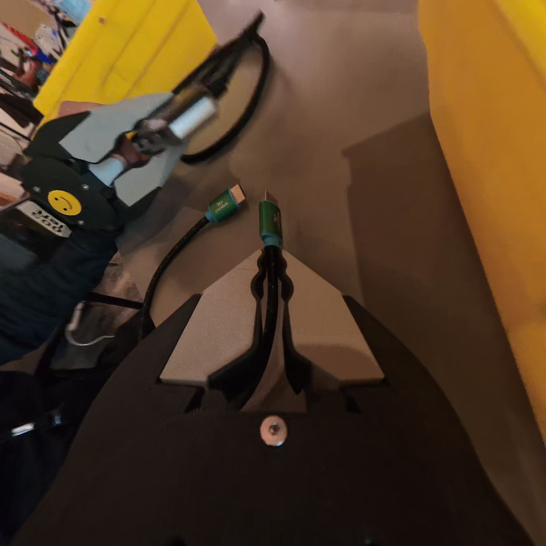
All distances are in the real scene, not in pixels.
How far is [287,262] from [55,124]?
0.731 feet

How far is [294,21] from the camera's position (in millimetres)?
255

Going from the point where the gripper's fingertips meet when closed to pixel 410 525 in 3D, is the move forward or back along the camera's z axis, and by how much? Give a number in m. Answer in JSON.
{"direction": "back", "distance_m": 0.115}

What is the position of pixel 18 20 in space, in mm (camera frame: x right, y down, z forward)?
(-1357, -1344, 1222)

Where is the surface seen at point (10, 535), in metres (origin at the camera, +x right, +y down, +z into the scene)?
(-0.245, 0.245, 0.214)

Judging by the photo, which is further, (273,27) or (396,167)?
(273,27)

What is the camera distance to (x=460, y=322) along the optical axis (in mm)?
112

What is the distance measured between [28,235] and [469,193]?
0.28 meters

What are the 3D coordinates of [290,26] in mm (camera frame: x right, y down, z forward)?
(20, -276, 257)

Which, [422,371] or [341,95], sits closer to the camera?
[422,371]

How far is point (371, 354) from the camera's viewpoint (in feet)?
0.23

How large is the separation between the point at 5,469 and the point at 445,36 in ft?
1.59

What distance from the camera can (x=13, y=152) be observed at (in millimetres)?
4743

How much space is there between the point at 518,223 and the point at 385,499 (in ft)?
0.24

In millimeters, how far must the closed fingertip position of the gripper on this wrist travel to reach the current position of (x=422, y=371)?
106

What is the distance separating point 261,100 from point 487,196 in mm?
244

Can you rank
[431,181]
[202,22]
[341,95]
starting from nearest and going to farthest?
[431,181] < [341,95] < [202,22]

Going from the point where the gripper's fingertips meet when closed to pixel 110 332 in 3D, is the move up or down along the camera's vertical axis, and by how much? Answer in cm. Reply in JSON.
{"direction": "down", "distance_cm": 43.4}

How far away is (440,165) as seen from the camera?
13.7 cm

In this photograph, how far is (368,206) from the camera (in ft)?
0.50

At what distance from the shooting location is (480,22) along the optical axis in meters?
0.05

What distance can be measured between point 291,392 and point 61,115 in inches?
11.42

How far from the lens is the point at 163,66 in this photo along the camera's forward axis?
315mm

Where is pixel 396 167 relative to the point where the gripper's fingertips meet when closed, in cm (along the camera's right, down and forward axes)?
(8.2, -5.5, -0.3)

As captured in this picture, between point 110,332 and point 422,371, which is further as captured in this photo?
point 110,332

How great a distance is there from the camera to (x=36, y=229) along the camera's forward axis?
0.19 metres

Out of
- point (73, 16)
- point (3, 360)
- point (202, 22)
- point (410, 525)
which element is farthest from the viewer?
point (73, 16)
